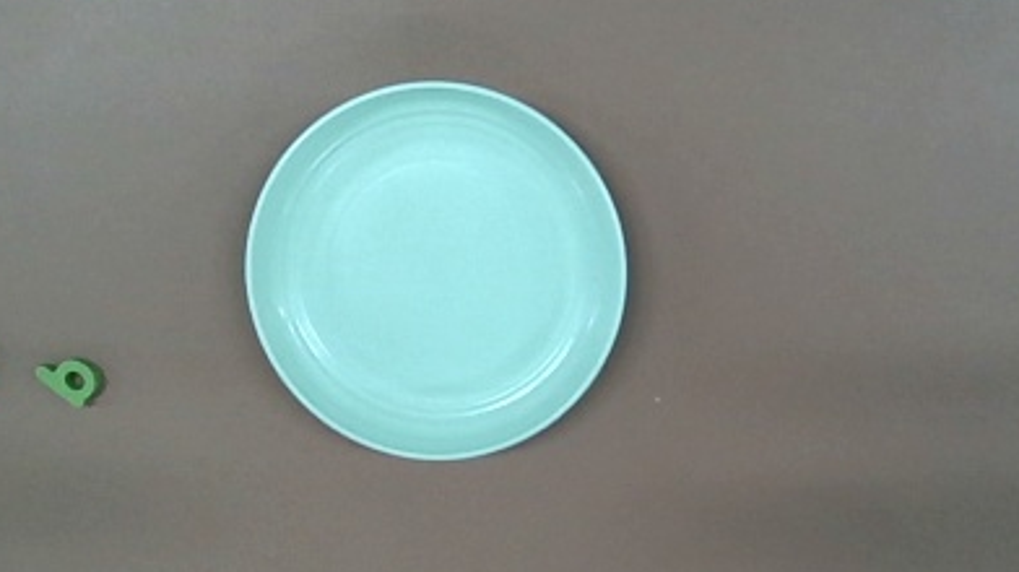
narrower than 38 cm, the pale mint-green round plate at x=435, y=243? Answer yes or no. yes
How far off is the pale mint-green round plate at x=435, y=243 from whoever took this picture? approximately 21 in
